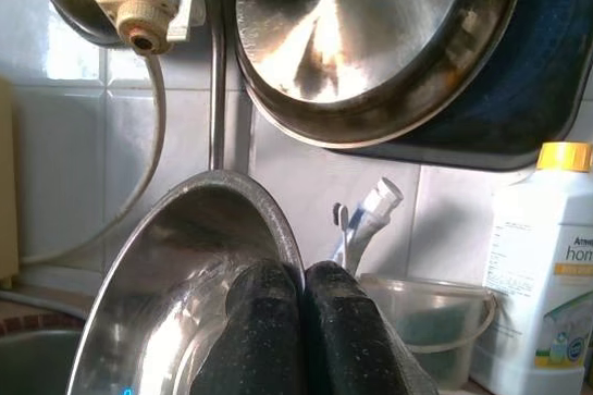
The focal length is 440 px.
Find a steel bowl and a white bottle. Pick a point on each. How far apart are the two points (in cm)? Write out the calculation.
Steel bowl: pixel (345, 75), depth: about 38.7 cm
White bottle: pixel (545, 267), depth: about 34.7 cm
Difference across the image: about 22.7 cm
Depth difference = 38.7 - 34.7 = 4.0 cm
Straight-line distance = sqrt(difference across the image^2 + depth difference^2) = sqrt(22.7^2 + 4.0^2) = 23.0 cm
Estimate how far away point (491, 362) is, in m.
0.39
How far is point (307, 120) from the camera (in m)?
0.42
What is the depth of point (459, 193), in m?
0.45
